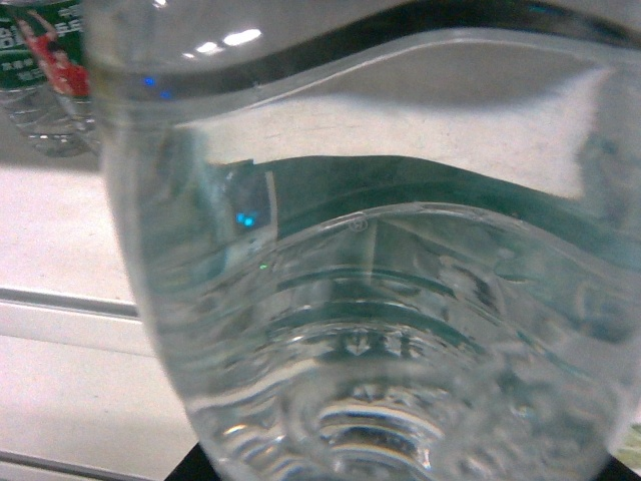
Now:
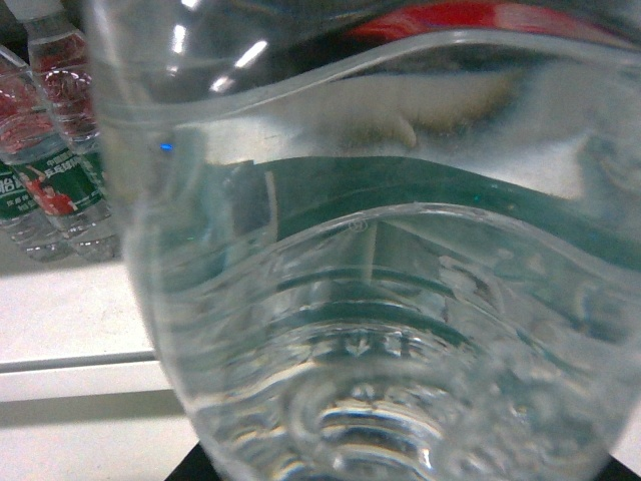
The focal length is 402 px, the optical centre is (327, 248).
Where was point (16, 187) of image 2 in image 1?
[16, 45]
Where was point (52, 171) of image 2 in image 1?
[67, 28]
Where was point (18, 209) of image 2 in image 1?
[19, 78]
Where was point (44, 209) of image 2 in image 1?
[53, 84]
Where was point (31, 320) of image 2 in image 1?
[26, 232]
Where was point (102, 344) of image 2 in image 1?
[115, 286]
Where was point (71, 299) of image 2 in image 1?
[80, 214]
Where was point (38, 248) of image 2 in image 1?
[44, 136]
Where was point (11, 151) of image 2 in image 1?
out of view
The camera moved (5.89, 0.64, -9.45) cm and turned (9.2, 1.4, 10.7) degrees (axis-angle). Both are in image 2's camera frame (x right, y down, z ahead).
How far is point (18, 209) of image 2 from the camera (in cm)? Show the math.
Same point in image 1: (19, 78)
Lens distortion: small
With the camera's turn undone = (19, 78) rotated by (-9.2, -1.4, -10.7) degrees = (-3, 205)
Parallax in x = -3 - 18 = -21 px
Pixels from centre = -3 - 327 = -330 px
Depth = (focal length * move right - pixels from centre * move ahead) / parallax = (402 * 5.89 - (-330) * (-9.45)) / (-21) = (2367.78 - 3118.5) / (-21) = -750.72 / (-21) = 35.7 cm
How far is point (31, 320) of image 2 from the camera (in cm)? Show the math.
Same point in image 1: (26, 232)
Lens distortion: small
With the camera's turn undone = (26, 232) rotated by (-9.2, -1.4, -10.7) degrees = (13, 356)
Parallax in y = 356 - 320 = 36 px
Pixels from centre = 356 - 248 = 108 px
Depth = (focal length * move down - pixels from centre * move ahead) / parallax = (402 * 0.64 - 108 * (-9.45)) / 36 = (257.28 - (-1020.6)) / 36 = 1277.88 / 36 = 35.5 cm
